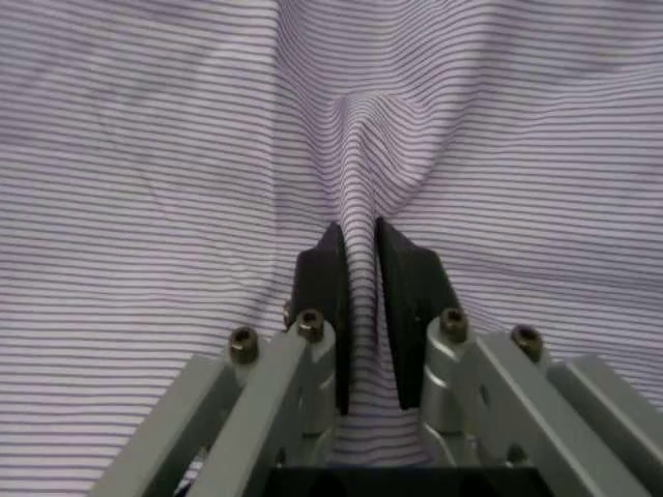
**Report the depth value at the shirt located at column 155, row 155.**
roughly 6.4in

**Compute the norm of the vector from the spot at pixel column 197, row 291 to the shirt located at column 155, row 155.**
roughly 2.2in

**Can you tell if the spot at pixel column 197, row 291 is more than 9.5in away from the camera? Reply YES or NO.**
NO

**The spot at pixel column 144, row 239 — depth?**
roughly 6.2in

